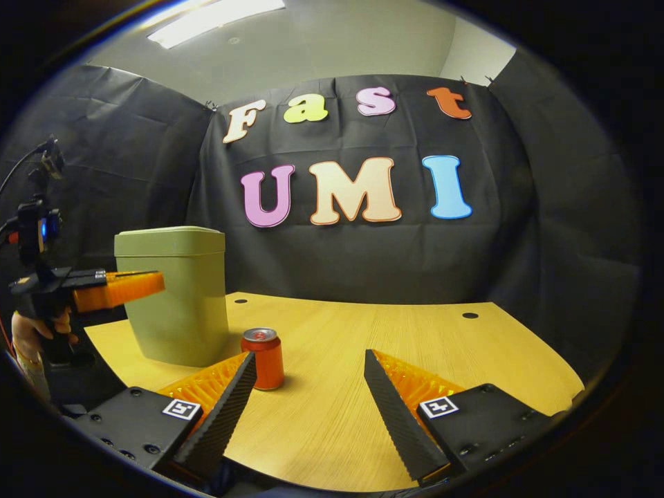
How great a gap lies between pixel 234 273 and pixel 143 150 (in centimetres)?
87.7

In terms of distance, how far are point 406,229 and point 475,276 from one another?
327mm

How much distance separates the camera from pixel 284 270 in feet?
3.072

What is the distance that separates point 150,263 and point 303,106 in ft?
3.401

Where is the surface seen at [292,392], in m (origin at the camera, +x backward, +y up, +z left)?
(-0.270, -0.241, 0.053)

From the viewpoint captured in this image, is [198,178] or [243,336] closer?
[243,336]

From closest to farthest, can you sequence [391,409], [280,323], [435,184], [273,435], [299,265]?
[391,409], [273,435], [280,323], [435,184], [299,265]

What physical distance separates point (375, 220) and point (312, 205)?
25.8 centimetres

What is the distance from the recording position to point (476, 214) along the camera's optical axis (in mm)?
696

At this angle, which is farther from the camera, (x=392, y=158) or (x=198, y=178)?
(x=198, y=178)

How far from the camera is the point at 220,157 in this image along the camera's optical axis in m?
1.032

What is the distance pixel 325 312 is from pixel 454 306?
18.39 inches

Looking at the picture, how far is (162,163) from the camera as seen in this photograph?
828mm

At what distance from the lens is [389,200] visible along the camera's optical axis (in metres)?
0.796

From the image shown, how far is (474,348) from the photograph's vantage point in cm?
37.0

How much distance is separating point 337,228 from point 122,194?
0.954 m

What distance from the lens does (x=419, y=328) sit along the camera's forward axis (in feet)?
1.725

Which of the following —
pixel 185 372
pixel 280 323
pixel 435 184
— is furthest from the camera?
pixel 435 184

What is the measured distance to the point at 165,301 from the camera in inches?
11.25

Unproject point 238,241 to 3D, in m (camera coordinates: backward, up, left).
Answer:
(-1.013, 0.048, 0.441)

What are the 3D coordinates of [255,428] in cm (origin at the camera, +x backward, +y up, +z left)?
(-17.6, -24.5, 8.5)

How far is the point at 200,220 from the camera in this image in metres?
1.069

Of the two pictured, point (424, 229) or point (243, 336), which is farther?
point (424, 229)
